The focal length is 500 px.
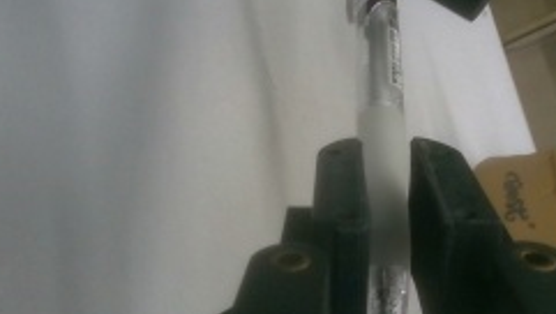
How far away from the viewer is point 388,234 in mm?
84

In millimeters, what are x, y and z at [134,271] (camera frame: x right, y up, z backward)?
(-37, -30, -139)

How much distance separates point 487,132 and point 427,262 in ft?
1.176

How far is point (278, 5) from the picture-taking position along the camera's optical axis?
23.1 cm

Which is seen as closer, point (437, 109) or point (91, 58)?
point (91, 58)

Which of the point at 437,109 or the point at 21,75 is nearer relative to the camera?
the point at 21,75

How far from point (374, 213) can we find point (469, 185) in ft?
0.055

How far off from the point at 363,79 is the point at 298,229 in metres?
0.037

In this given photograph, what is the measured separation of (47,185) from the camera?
131 millimetres

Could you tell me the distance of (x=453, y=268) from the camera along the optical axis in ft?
0.230

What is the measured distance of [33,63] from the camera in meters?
0.139

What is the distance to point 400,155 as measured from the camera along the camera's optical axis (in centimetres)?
9.0

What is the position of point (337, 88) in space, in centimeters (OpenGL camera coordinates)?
(3.0, 3.4, -24.5)

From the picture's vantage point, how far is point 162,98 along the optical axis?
0.543ft

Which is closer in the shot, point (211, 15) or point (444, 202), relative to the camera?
point (444, 202)

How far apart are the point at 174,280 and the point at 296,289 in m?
0.091

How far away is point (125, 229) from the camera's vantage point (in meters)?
0.141

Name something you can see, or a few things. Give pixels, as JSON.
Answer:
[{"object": "clear pen", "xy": [381, 137]}]
